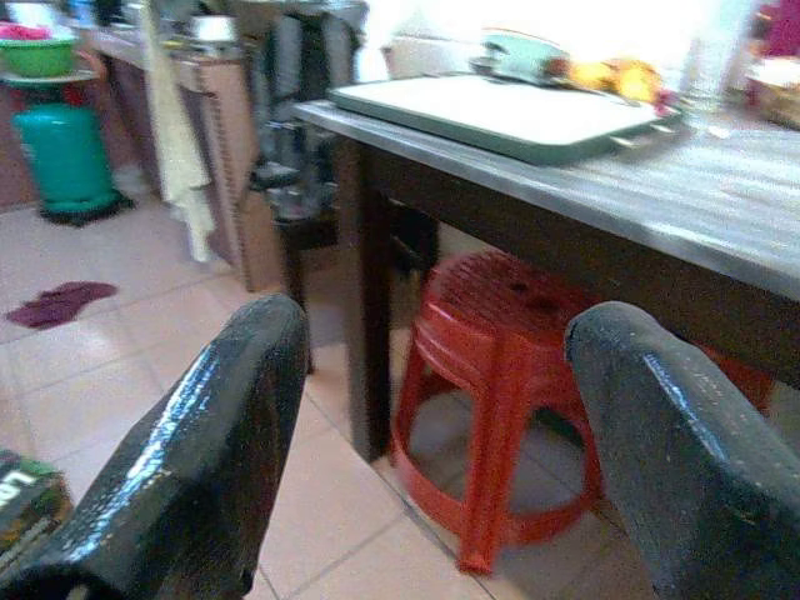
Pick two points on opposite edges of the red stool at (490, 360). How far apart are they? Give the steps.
Actual size ≈ 44.8 cm
Edge pixels: (485, 252), (501, 542)
Size in pixels = √((501 - 485)² + (542 - 252)²) = 290 px
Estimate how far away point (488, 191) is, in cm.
46.9
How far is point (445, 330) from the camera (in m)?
0.686
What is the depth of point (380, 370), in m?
0.886
